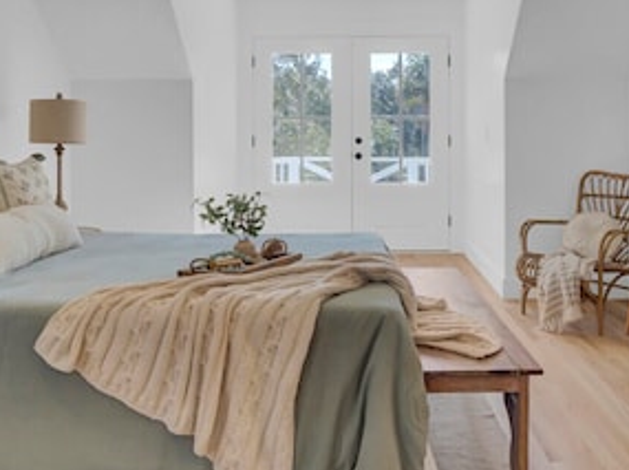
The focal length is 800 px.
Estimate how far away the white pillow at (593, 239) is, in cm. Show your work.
Opposite edges: (564, 229), (619, 229)
Actual size ≈ 32.2 cm
Size in the image = 619 - 564 = 55 px
Distance = focal length × actual size / size in the image = 800 × 32.2 / 55 = 468.4 cm
